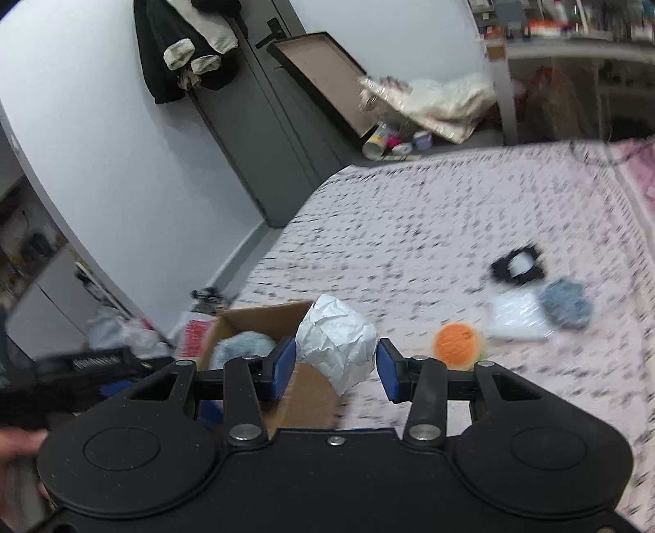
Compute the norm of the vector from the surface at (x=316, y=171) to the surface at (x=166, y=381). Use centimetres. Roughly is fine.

144

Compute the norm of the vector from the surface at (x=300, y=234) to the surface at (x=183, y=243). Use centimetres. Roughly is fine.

101

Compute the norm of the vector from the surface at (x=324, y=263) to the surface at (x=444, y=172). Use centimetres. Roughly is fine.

31

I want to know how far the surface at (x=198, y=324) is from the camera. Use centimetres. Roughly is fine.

117

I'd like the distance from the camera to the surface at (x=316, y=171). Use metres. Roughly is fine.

1.42

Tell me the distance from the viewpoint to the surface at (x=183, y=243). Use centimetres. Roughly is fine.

137

